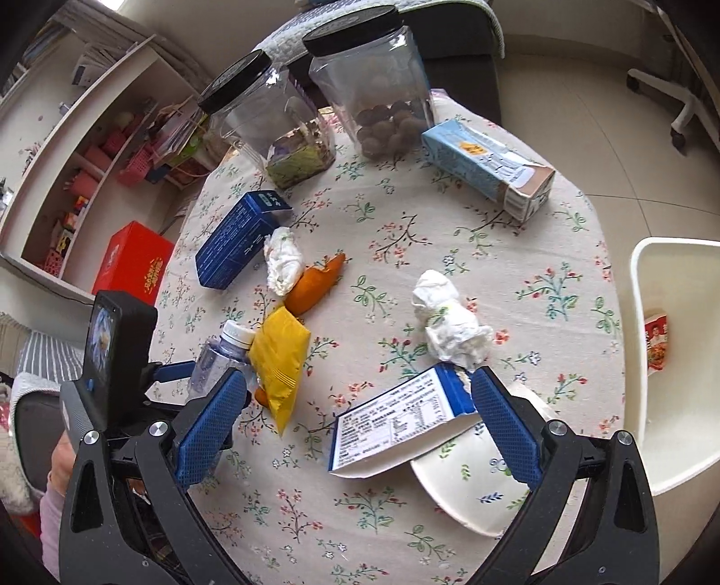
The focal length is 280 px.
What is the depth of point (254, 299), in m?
0.289
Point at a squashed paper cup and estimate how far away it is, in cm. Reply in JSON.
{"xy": [473, 486], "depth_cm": 11.3}
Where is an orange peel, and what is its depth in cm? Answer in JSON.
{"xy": [314, 283], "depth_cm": 23.7}
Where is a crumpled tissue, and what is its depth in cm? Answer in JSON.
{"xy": [449, 323], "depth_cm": 16.7}
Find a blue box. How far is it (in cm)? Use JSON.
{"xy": [239, 242], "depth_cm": 27.7}
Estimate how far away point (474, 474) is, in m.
0.116
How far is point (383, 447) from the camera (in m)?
0.140
